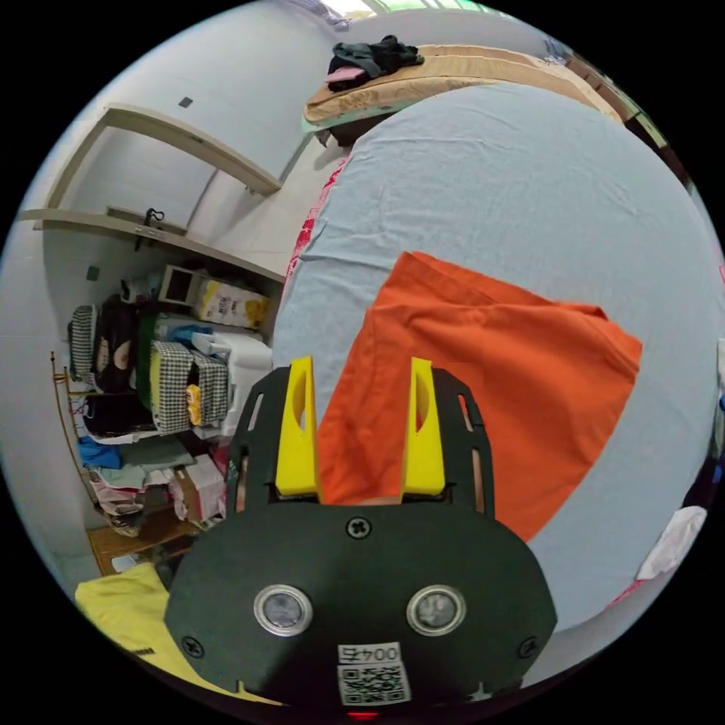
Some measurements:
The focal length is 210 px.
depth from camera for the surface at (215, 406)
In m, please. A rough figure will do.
1.44
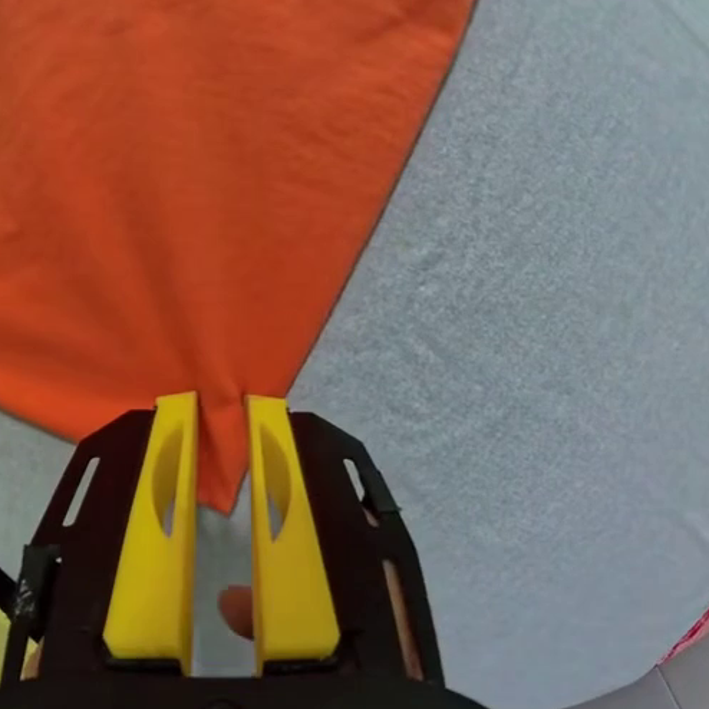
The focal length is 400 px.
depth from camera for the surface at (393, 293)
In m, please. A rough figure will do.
0.27
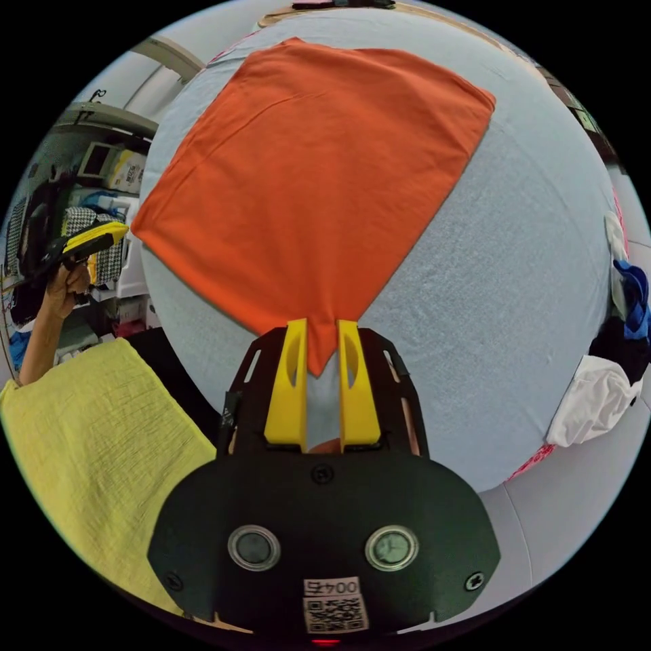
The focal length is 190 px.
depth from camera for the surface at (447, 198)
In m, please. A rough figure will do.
0.20
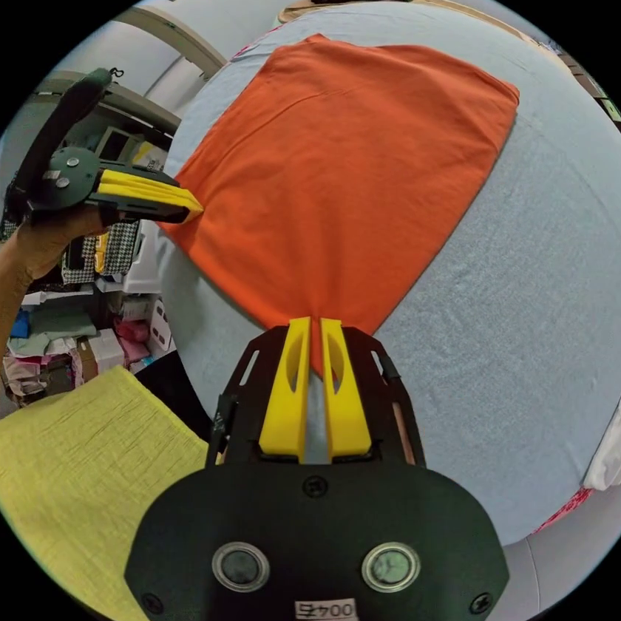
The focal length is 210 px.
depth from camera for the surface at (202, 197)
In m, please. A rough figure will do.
0.31
